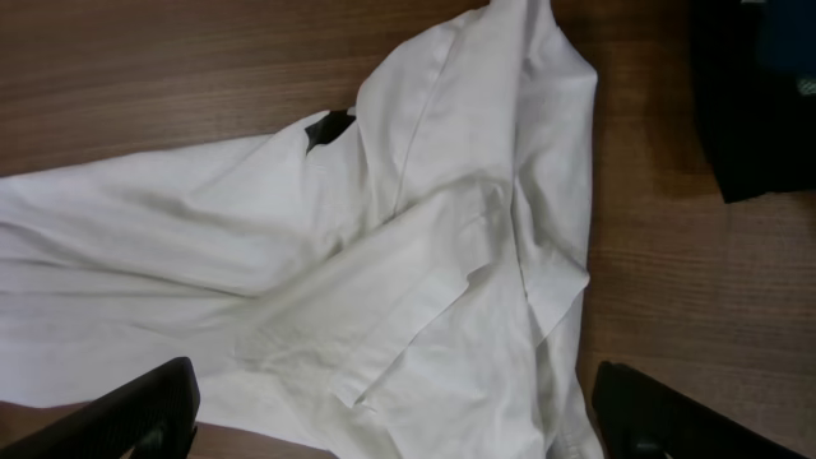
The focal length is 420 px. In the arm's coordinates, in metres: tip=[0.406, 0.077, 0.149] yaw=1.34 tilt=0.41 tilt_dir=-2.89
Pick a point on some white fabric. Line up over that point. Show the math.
White fabric: at (355, 273)
Spot straight below the gripper: (454, 275)
Gap right in the image ~ -0.062 m
Gap up in the image ~ -0.004 m
Image right, in the arm's axes = (cos(yaw), sin(yaw)) = (cos(1.34), sin(1.34)) = (0.229, 0.973)
Image up, in the arm's axes = (-sin(yaw), cos(yaw)) = (-0.973, 0.229)
Move = gap right * image right + gap up * image up = -0.062 * (0.229, 0.973) + (-0.004) * (-0.973, 0.229) = (-0.010, -0.061) m
Target = tip + move = (0.406, 0.077) + (-0.010, -0.061) = (0.396, 0.016) m
Distance to move = sqrt((-0.010)**2 + (-0.061)**2) = 0.062 m
Lined up before the move (within 0.02 m)? 0.062 >= 0.02, so no
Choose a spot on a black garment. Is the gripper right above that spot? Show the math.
Black garment: at (755, 114)
Spot straight below the gripper: (454, 275)
Gap right in the image ~ 0.133 m
Gap up in the image ~ 0.081 m
Image right, in the arm's axes = (cos(yaw), sin(yaw)) = (cos(1.34), sin(1.34)) = (0.229, 0.973)
Image up, in the arm's axes = (-sin(yaw), cos(yaw)) = (-0.973, 0.229)
Move = gap right * image right + gap up * image up = 0.133 * (0.229, 0.973) + 0.081 * (-0.973, 0.229) = (-0.048, 0.148) m
Target = tip + move = (0.406, 0.077) + (-0.048, 0.148) = (0.358, 0.225) m
Distance to move = sqrt((-0.048)**2 + 0.148**2) = 0.156 m
Lined up (within 0.02 m)? 0.156 >= 0.02, so no
